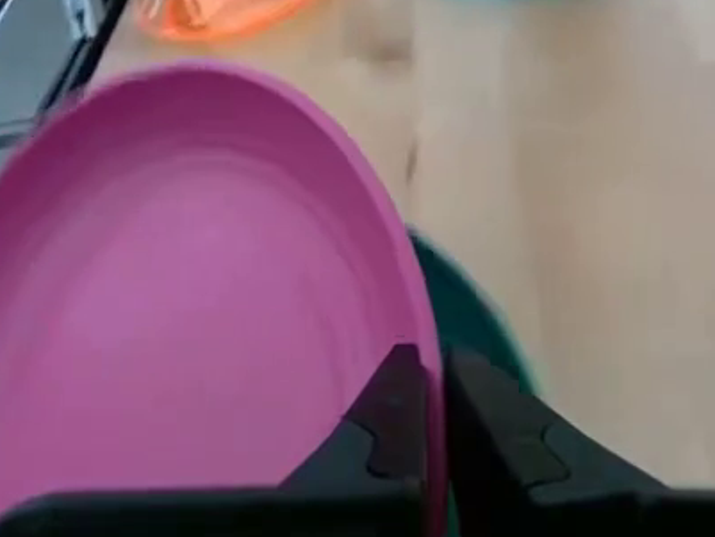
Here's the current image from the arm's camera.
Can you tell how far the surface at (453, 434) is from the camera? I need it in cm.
8.8 cm
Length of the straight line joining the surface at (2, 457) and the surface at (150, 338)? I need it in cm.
5.8 cm
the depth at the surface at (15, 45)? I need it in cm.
238.1 cm
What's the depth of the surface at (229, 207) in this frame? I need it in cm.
15.4 cm
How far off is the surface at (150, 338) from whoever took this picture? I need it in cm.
15.4 cm
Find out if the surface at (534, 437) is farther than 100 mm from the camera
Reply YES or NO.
NO
